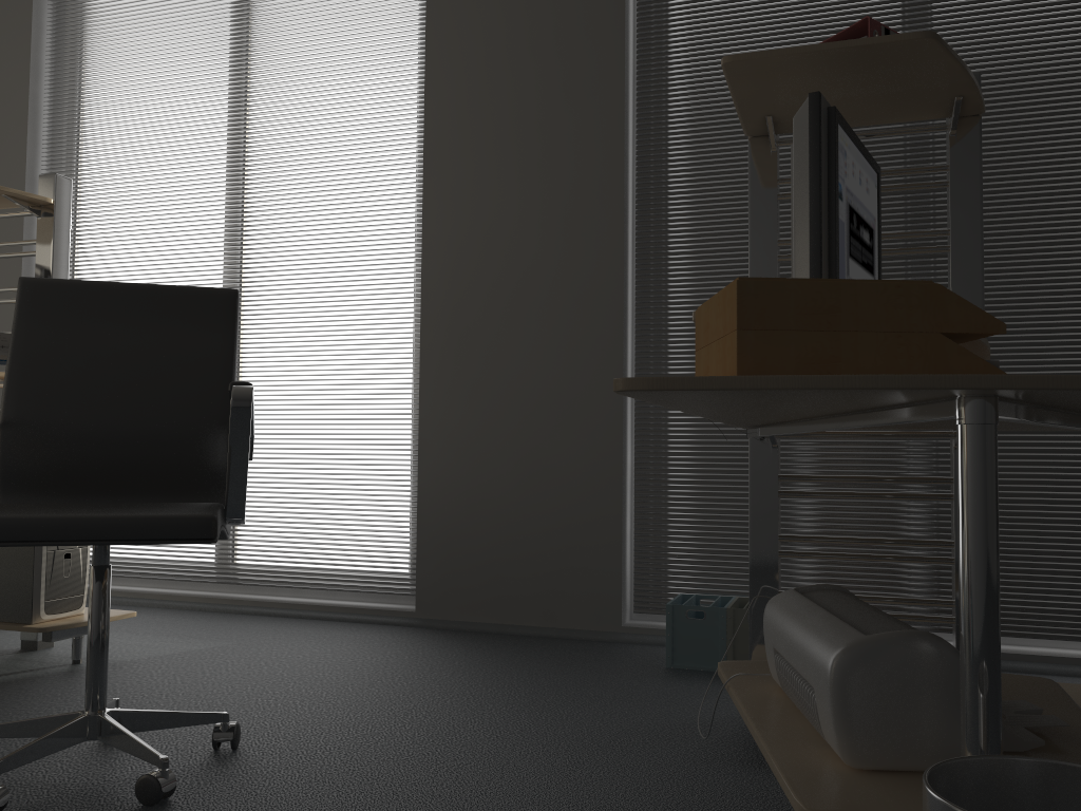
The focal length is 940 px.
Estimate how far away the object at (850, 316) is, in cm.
116.8
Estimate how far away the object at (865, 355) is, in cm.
116.5
